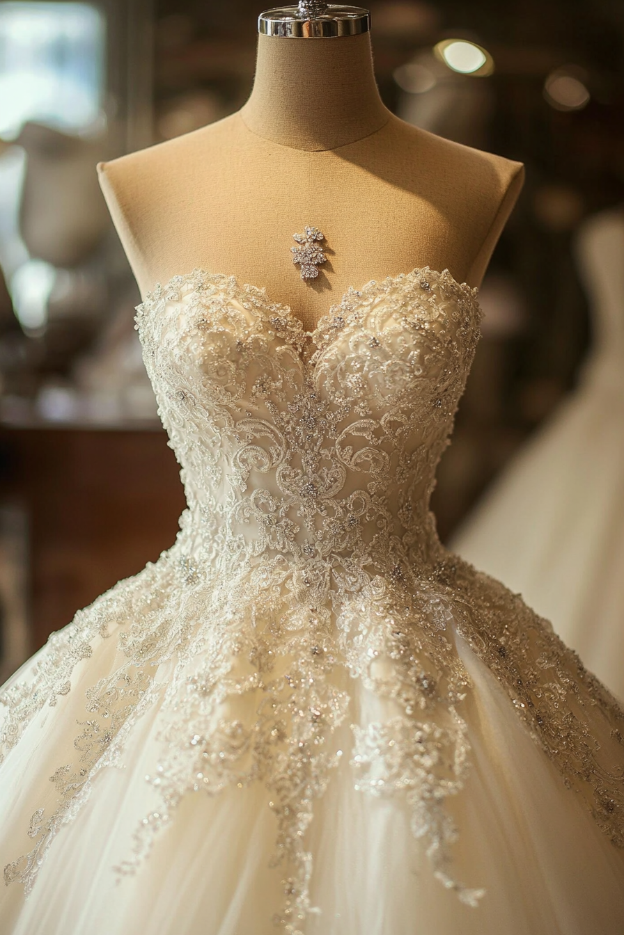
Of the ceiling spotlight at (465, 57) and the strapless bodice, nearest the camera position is the strapless bodice.
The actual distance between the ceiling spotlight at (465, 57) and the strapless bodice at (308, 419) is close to 1.9 m.
